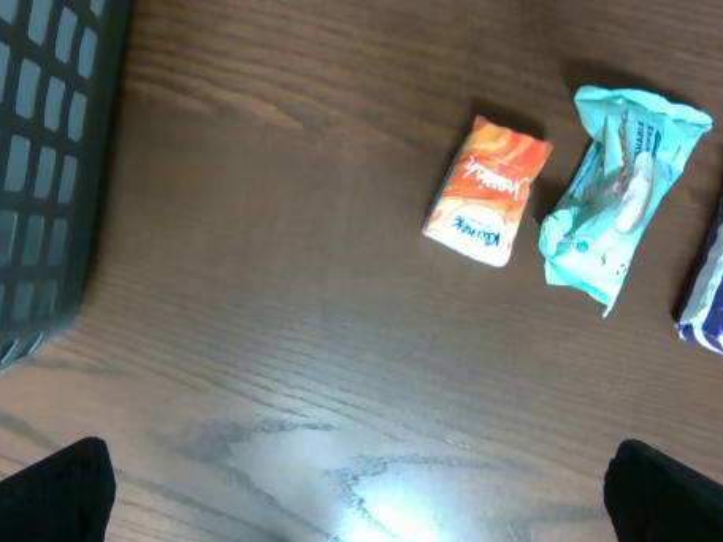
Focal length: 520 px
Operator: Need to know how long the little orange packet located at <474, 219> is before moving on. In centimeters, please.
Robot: 7 centimeters
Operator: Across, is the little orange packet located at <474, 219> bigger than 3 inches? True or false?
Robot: false
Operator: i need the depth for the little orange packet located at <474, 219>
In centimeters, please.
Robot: 29 centimeters
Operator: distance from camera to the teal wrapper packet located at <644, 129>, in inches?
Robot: 11 inches
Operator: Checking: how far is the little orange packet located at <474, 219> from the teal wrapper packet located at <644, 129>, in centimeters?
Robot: 10 centimeters
